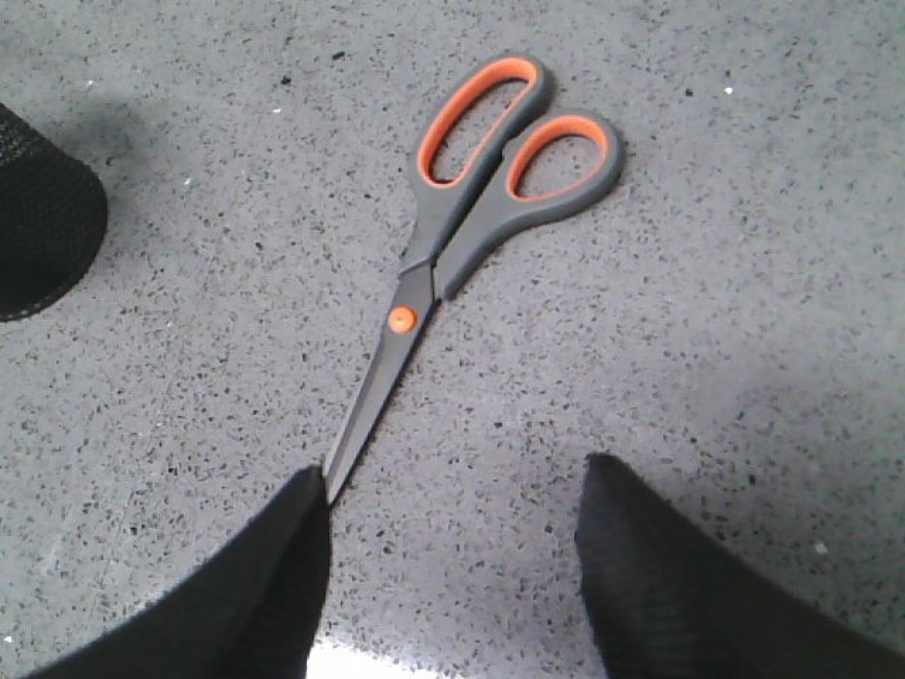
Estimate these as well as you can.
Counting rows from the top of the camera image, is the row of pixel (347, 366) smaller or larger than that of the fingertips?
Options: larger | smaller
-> smaller
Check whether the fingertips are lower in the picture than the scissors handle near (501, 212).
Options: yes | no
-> yes
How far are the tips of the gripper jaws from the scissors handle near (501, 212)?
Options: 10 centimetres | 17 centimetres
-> 17 centimetres
